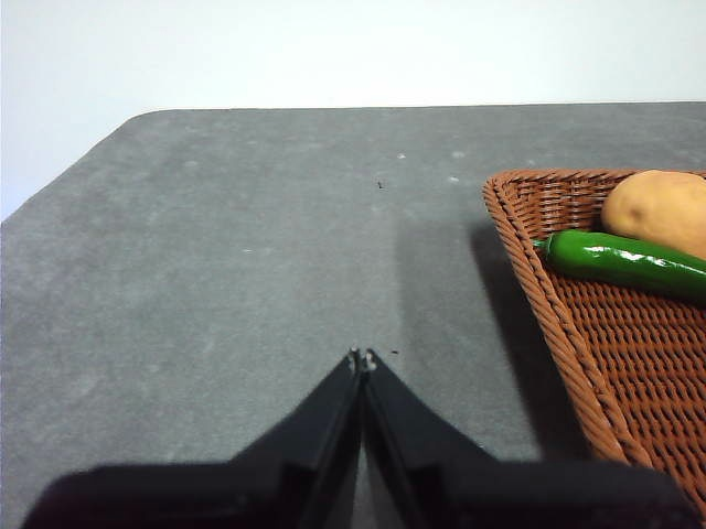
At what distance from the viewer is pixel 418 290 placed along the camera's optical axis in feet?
1.191

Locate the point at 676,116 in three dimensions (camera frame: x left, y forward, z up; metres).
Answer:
(-0.436, 0.695, 0.206)

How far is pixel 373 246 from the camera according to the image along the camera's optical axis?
414mm

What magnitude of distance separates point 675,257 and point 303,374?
0.245 metres

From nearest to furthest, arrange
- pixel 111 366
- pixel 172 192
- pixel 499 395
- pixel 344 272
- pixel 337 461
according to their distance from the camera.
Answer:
pixel 337 461, pixel 499 395, pixel 111 366, pixel 344 272, pixel 172 192

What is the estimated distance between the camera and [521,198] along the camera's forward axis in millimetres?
377

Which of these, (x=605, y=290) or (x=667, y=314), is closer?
(x=667, y=314)

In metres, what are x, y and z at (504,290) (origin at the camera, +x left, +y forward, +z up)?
(-0.103, 0.362, -0.018)

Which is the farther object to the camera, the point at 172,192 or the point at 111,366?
the point at 172,192

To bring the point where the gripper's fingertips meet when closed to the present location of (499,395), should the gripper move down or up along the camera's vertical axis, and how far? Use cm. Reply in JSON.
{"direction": "down", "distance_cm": 4.6}

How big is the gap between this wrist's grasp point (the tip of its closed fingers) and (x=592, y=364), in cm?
13.7

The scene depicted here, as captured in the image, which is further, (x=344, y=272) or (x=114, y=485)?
(x=344, y=272)

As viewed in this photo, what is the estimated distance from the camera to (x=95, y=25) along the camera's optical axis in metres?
0.675

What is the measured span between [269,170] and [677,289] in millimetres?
400

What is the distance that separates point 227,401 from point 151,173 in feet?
1.173

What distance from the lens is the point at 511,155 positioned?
1.910 feet

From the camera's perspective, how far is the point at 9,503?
22.8 centimetres

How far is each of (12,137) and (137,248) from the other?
0.484 metres

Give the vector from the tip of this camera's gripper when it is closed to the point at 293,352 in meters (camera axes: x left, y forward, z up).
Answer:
(0.042, 0.178, -0.027)

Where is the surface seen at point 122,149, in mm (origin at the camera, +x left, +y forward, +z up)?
(290, 612, 141)

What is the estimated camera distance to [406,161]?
0.572 meters

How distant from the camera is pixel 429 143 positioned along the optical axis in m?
0.617

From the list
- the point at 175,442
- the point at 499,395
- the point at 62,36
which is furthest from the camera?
the point at 62,36

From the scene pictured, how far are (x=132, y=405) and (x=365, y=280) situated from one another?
0.572 ft

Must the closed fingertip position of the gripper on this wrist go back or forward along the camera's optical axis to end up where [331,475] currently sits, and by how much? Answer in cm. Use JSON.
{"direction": "back", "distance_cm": 4.9}

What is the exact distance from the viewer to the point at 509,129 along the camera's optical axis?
2.159 ft

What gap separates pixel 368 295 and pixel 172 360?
13.6 centimetres
